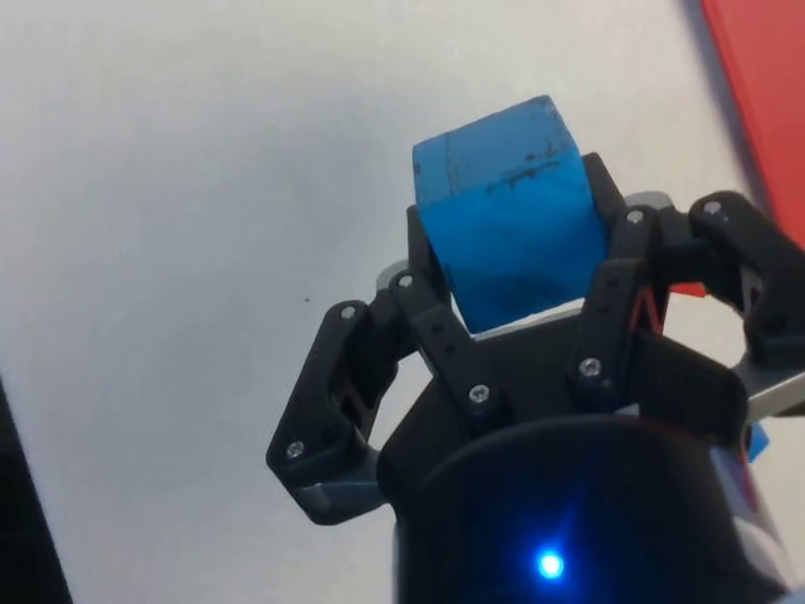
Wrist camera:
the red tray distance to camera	36.2 cm
